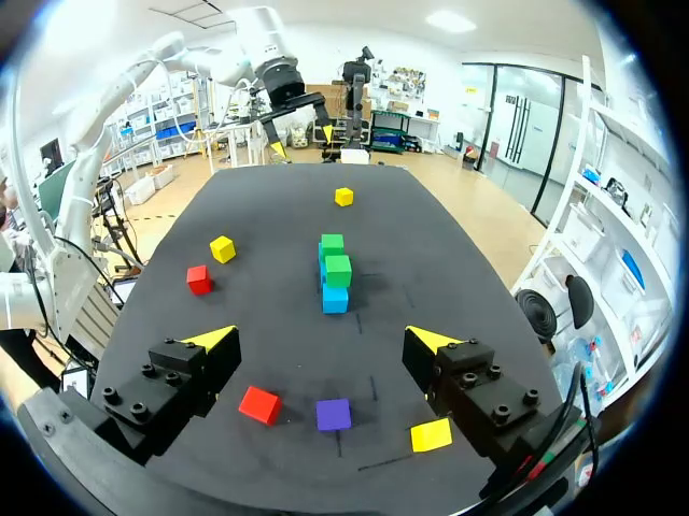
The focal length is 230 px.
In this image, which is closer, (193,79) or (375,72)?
(193,79)

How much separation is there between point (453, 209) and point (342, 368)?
2507 mm

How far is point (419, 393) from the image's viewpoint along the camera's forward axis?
20.2 centimetres

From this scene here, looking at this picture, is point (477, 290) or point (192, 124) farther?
point (192, 124)

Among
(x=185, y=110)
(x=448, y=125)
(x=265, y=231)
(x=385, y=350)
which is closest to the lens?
(x=385, y=350)

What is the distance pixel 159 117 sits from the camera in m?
2.894

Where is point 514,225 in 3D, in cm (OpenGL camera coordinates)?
(223.9, 31.5, -209.4)

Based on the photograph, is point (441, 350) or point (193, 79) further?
point (193, 79)

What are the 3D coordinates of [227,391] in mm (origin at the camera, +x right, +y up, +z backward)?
(-113, -156, -197)

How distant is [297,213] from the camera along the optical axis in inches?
19.21

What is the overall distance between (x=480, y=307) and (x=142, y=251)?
2.201m

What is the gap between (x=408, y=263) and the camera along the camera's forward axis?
1.224ft

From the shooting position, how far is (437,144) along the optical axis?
13.045ft

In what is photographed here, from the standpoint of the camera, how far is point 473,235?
1.862 m

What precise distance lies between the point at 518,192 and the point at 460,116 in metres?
2.196

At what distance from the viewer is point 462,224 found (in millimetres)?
2005

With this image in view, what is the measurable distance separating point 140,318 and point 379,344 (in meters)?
0.356

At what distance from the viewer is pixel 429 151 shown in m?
3.950

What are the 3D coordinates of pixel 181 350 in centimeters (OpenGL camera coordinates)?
(-5.3, -3.6, -6.2)

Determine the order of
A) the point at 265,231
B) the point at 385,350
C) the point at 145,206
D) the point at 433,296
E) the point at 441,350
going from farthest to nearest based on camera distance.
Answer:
the point at 145,206
the point at 265,231
the point at 433,296
the point at 385,350
the point at 441,350

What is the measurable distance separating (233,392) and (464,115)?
17.813 ft

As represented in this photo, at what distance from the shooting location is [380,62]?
310.5 centimetres

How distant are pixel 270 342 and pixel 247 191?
0.443m
